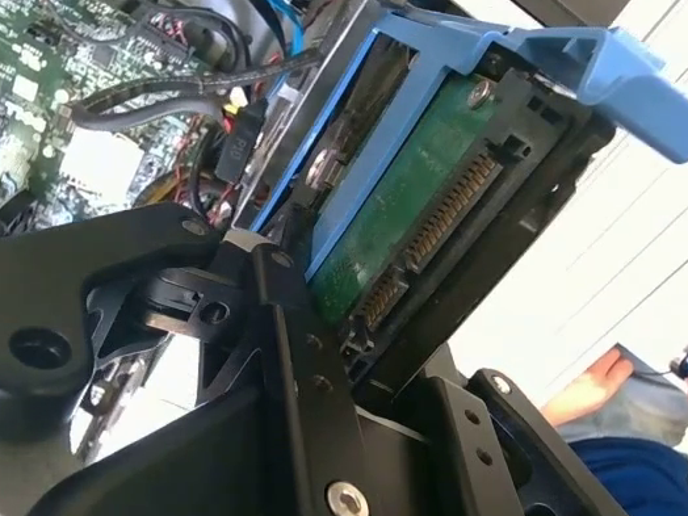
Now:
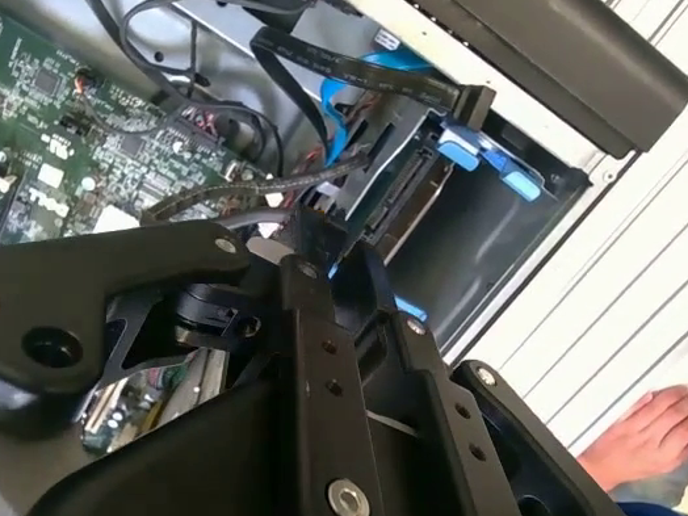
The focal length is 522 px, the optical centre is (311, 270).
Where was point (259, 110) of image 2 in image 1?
[230, 18]
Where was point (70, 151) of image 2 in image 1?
[42, 62]
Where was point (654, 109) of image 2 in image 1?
out of view
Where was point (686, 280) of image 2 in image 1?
[682, 205]
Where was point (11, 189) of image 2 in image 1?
out of view
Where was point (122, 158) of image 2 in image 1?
[95, 69]
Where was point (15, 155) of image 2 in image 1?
out of view
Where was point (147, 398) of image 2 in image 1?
hidden
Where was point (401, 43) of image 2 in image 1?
out of view
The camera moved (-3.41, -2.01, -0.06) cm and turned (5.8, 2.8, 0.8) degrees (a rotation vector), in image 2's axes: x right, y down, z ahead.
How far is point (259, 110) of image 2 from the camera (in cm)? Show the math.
Same point in image 1: (230, 18)
Lens distortion: small
With the camera's turn undone = (230, 18) rotated by (-5.8, -2.8, -0.8) degrees = (205, 80)
Shift in x = 205 - 259 = -54 px
Pixels from centre = 205 - 311 = -106 px
Depth = (focal length · move right - pixels from centre · move ahead) / shift = (522 · (-3.41) - (-106) · (-0.06)) / (-54) = (-1780.02 - 6.36) / (-54) = -1786.38 / (-54) = 33.1 cm
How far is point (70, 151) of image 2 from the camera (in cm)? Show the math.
Same point in image 1: (42, 62)
Lens distortion: small
With the camera's turn undone = (42, 62) rotated by (-5.8, -2.8, -0.8) degrees = (16, 120)
Shift in x = 16 - 70 = -54 px
Pixels from centre = 16 - 311 = -295 px
Depth = (focal length · move right - pixels from centre · move ahead) / shift = (522 · (-3.41) - (-295) · (-0.06)) / (-54) = (-1780.02 - 17.7) / (-54) = -1797.72 / (-54) = 33.3 cm
